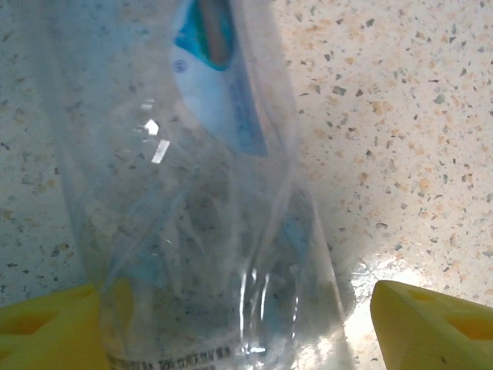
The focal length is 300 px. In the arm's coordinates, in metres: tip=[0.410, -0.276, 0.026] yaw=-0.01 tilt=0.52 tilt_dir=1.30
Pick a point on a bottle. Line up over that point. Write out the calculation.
Bottle: at (193, 232)
Where the gripper would land: (245, 283)
Gap right in the image ~ -0.018 m
Gap up in the image ~ 0.018 m
Image right, in the arm's axes = (cos(yaw), sin(yaw)) = (cos(-0.01), sin(-0.01)) = (1.000, -0.010)
Image up, in the arm's axes = (-sin(yaw), cos(yaw)) = (0.010, 1.000)
Move = gap right * image right + gap up * image up = -0.018 * (1.000, -0.010) + 0.018 * (0.010, 1.000) = (-0.018, 0.018) m
Goal = tip + move = (0.410, -0.276) + (-0.018, 0.018) = (0.392, -0.258) m
Length of the move = sqrt((-0.018)**2 + 0.018**2) = 0.025 m
Already lined up (within 0.02 m)? 0.025 >= 0.02, so no
